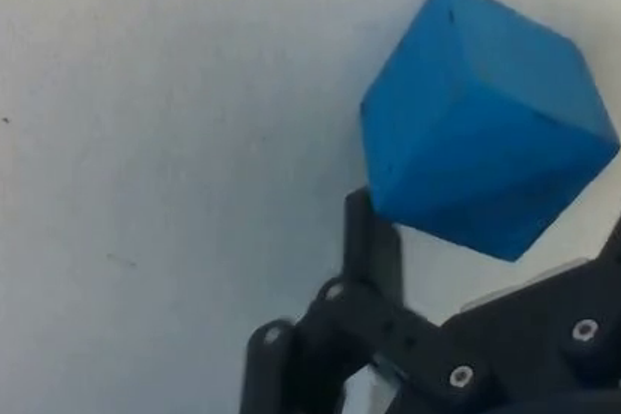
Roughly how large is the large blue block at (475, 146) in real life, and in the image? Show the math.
Actual size ≈ 6.9 cm
Endpoints: (423, 228), (551, 30)
Size in pixels = √((551 − 423)² + (228 − 30)²) = 236 px
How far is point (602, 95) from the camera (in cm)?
29.0
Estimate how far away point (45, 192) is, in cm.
29.5
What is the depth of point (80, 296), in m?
0.332
